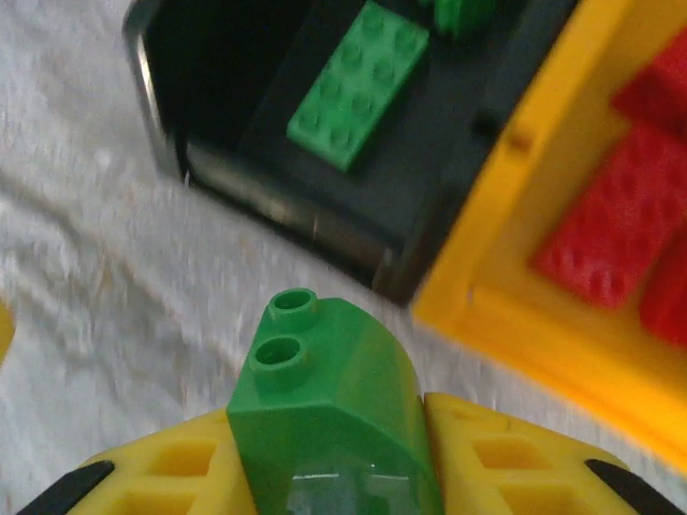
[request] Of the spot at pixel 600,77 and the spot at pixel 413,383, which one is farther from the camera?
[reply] The spot at pixel 600,77.
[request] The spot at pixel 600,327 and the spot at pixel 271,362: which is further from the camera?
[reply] The spot at pixel 600,327.
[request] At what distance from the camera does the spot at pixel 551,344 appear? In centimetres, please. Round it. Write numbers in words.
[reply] Thirteen centimetres.
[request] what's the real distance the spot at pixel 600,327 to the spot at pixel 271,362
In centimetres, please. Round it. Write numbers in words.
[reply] Fifteen centimetres.
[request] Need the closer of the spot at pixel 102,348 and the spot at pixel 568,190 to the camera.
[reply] The spot at pixel 568,190.
